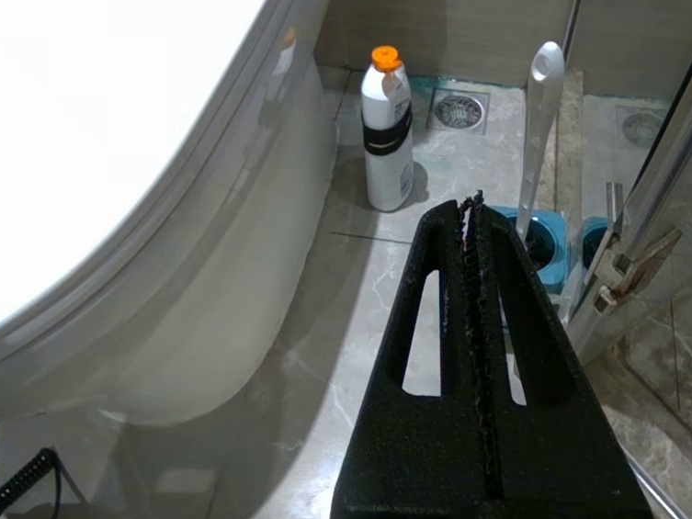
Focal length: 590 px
1. Which of these two is further from the camera: the spot at (x=291, y=24), the spot at (x=193, y=458)?
The spot at (x=193, y=458).
2. depth of the spot at (x=549, y=268)
Give it in mm. A rough figure will do.
~592mm.
3. Range to the spot at (x=346, y=324) (mm)? A rough figure will do.
~726mm.
4. Measure the straight-line distance from the spot at (x=291, y=24) to the spot at (x=98, y=24). Give it in mm. A rough figure will do.
~154mm.
5. Estimate the camera's range to the spot at (x=98, y=24). Give it in mm. A rough figure will do.
~485mm.
6. i need the depth for the spot at (x=341, y=433)
Give it in mm. A rough figure will do.
~652mm.
7. how far away is the spot at (x=287, y=429) from the camera in this shot
Give it in mm. A rough figure will do.
~663mm.
